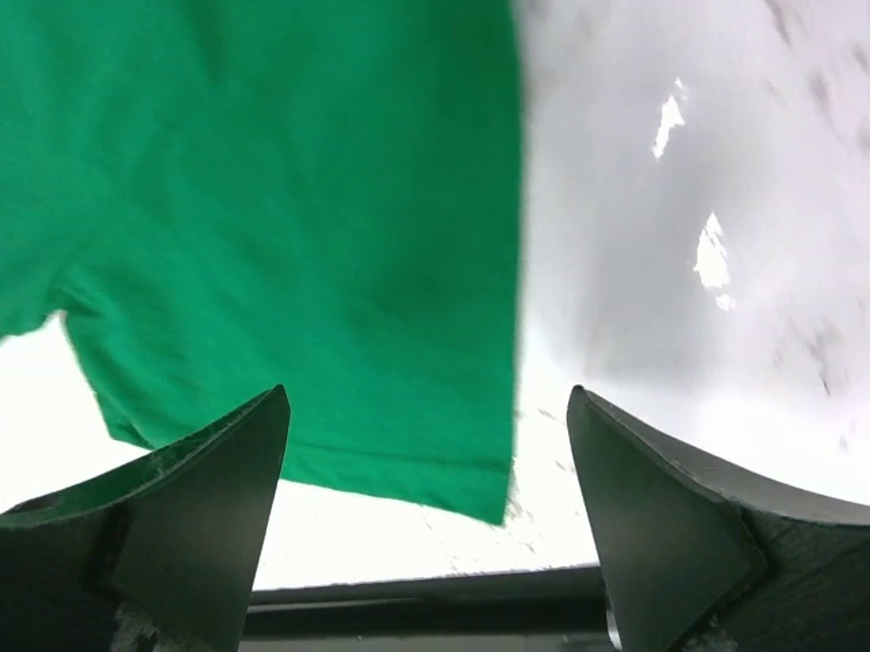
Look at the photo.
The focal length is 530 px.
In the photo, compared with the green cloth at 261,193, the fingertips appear lower.
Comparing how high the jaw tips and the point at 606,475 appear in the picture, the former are higher.
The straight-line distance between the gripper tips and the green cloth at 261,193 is 3.1 inches.
